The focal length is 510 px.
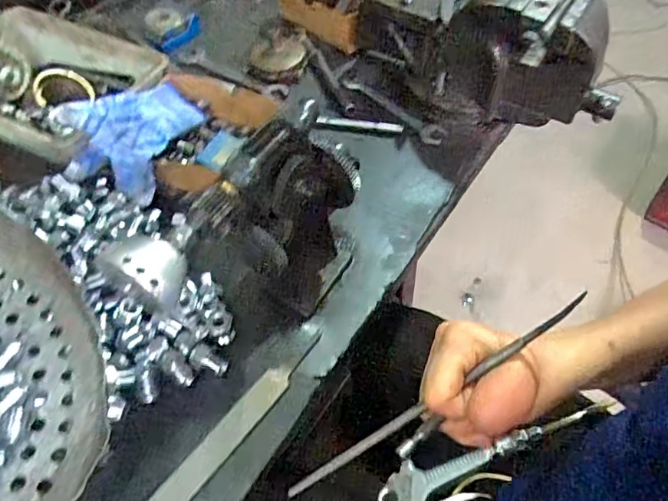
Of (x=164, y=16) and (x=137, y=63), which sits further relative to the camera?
(x=164, y=16)

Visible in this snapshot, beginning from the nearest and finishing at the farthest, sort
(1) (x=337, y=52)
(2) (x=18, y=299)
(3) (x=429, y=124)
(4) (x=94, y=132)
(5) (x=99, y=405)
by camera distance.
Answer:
(5) (x=99, y=405)
(2) (x=18, y=299)
(4) (x=94, y=132)
(3) (x=429, y=124)
(1) (x=337, y=52)

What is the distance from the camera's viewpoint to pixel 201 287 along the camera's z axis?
48.9 centimetres

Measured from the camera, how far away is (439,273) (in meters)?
1.199

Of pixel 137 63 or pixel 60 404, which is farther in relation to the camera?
pixel 137 63

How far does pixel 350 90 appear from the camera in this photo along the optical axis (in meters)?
0.691

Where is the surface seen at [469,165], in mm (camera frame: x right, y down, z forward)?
(169, -105, 619)

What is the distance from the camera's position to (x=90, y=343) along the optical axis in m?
0.417

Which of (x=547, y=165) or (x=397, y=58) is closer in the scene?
(x=397, y=58)

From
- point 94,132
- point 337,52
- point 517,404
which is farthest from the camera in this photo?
point 337,52

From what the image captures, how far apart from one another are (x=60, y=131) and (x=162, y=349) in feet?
0.980

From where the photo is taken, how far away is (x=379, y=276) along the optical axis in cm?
51.7

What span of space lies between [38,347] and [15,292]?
0.058m

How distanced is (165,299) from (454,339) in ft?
0.563

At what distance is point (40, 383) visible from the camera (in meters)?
0.411

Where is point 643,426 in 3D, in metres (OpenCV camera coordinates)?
(0.255, 0.145, 0.396)

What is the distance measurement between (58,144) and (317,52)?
0.347 meters

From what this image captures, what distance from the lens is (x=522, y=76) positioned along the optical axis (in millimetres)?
593

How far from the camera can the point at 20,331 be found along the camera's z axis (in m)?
0.436

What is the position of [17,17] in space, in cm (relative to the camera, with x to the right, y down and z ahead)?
(-40.5, -30.2, 70.7)

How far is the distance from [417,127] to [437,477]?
1.342 feet

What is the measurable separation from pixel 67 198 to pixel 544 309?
1019 millimetres

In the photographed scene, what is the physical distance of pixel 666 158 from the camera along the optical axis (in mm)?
1759
